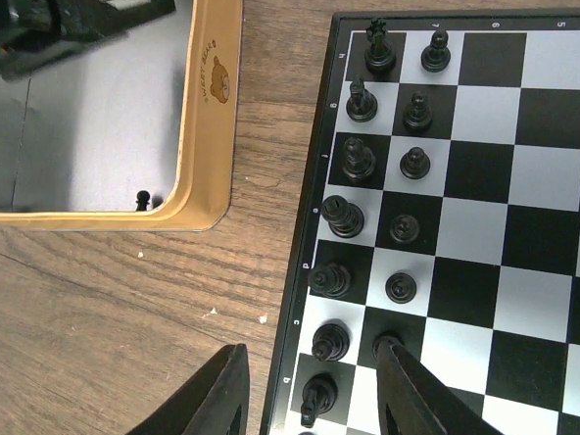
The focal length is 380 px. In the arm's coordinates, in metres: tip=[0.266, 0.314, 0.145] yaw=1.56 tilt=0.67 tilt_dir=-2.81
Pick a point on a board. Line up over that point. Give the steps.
Board: pixel (510, 318)
Spot straight below the gripper: (366, 333)
Error right in the picture ≈ 0.070 m
Error up in the picture ≈ 0.008 m
Picture right, in the arm's axes = (cos(yaw), sin(yaw)) = (cos(1.56), sin(1.56)) = (0.011, 1.000)
Picture up, in the arm's axes = (-sin(yaw), cos(yaw)) = (-1.000, 0.011)
Move = error right × picture right + error up × picture up = 0.070 × (0.011, 1.000) + 0.008 × (-1.000, 0.011) = (-0.007, 0.070) m
New position = tip + move = (0.266, 0.314) + (-0.007, 0.070) = (0.259, 0.384) m
Length of the move = √((-0.007)² + 0.070²) = 0.070 m
Already lined up (within 0.02 m)? 0.070 ≥ 0.02, so no
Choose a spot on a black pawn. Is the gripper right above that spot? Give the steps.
Black pawn: pixel (437, 56)
Spot straight below the gripper: (366, 333)
Error right in the picture ≈ 0.043 m
Error up in the picture ≈ 0.146 m
Picture right, in the arm's axes = (cos(yaw), sin(yaw)) = (cos(1.56), sin(1.56)) = (0.011, 1.000)
Picture up, in the arm's axes = (-sin(yaw), cos(yaw)) = (-1.000, 0.011)
Move = error right × picture right + error up × picture up = 0.043 × (0.011, 1.000) + 0.146 × (-1.000, 0.011) = (-0.146, 0.045) m
New position = tip + move = (0.266, 0.314) + (-0.146, 0.045) = (0.120, 0.359) m
Length of the move = √((-0.146)² + 0.045²) = 0.153 m
Lined up (within 0.02 m)? 0.153 ≥ 0.02, so no
